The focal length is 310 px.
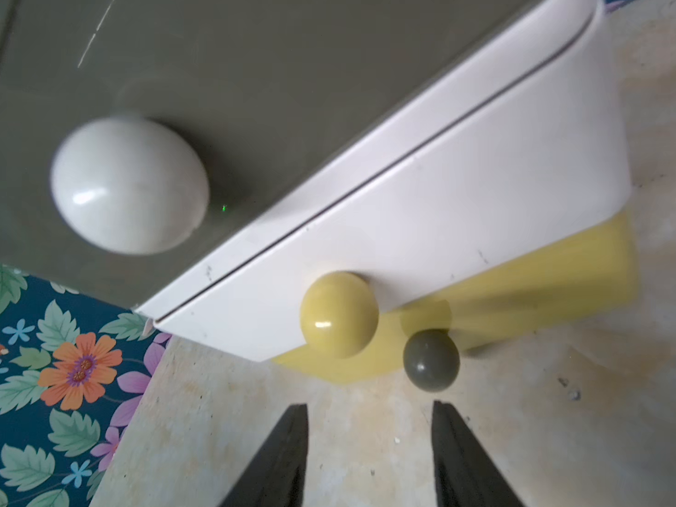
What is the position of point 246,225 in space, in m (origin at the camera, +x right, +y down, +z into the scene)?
(-0.029, -0.009, 0.102)

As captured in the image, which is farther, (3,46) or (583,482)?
(583,482)

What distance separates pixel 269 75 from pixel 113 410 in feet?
2.16

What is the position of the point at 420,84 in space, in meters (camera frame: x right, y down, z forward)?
(0.018, -0.035, 0.066)

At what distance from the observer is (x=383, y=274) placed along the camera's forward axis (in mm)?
115

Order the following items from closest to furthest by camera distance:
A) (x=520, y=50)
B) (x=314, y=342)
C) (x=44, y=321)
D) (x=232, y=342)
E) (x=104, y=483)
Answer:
(x=520, y=50) < (x=314, y=342) < (x=232, y=342) < (x=104, y=483) < (x=44, y=321)

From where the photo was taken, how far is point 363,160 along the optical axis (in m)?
0.08

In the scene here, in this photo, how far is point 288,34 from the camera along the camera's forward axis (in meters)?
0.06

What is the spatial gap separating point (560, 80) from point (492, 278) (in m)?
0.07

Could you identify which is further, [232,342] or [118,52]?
[232,342]

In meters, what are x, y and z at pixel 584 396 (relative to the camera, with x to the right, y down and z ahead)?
(0.113, 0.061, 0.135)

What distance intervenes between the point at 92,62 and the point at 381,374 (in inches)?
7.84

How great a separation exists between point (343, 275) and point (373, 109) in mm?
57

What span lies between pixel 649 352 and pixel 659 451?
36mm

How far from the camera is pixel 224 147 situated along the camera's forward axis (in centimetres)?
8.0

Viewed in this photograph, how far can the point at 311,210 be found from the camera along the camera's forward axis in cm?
9.3

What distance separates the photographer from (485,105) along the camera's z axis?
0.07m

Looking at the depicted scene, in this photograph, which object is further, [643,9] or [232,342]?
[643,9]

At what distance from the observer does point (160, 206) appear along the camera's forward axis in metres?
0.07

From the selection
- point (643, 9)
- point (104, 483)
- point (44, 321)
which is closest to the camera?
point (643, 9)

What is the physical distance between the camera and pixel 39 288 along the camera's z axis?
50.4cm

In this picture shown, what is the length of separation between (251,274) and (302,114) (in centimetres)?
6.4

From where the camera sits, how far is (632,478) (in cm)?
11.5
